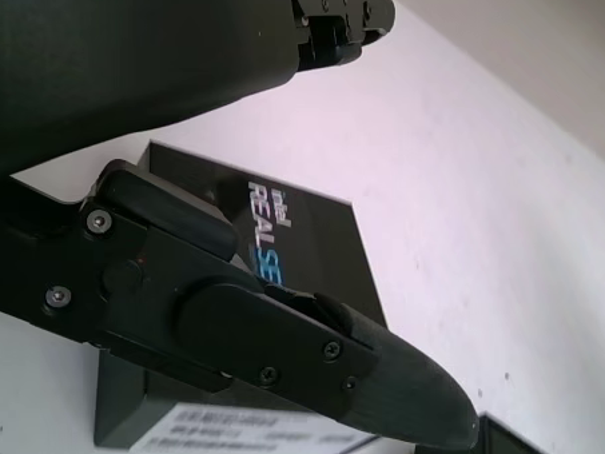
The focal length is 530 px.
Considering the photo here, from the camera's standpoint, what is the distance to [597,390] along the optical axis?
31.9 cm

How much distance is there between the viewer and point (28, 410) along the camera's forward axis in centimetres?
13.9

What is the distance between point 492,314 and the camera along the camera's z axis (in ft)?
0.976

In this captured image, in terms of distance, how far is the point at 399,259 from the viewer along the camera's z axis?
0.275 metres

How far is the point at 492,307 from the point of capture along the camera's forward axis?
0.301 metres

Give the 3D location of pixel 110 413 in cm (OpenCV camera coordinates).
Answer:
(-5.2, 5.0, 13.9)

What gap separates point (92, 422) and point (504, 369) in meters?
0.207

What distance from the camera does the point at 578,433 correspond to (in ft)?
0.945

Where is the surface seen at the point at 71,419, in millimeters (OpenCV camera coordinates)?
(-65, 54, 145)

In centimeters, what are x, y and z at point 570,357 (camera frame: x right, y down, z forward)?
(15.3, 7.4, 32.0)

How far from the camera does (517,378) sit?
280 mm

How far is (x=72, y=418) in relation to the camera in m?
0.145

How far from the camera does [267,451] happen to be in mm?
167
